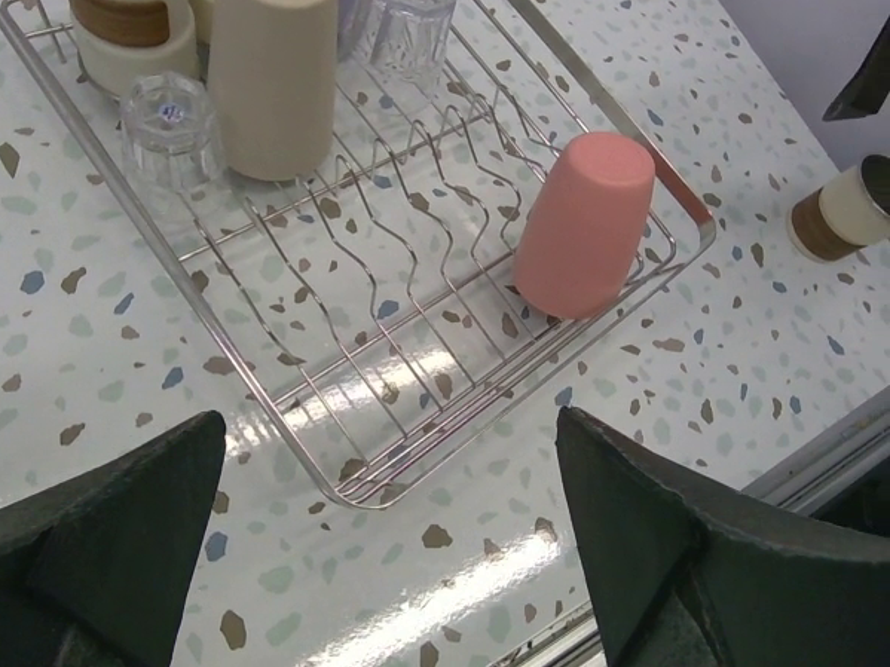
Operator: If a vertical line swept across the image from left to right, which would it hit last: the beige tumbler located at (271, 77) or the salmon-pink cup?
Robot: the salmon-pink cup
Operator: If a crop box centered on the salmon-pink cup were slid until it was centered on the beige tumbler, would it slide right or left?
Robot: left
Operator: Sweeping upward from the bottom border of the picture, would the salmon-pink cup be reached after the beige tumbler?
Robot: no
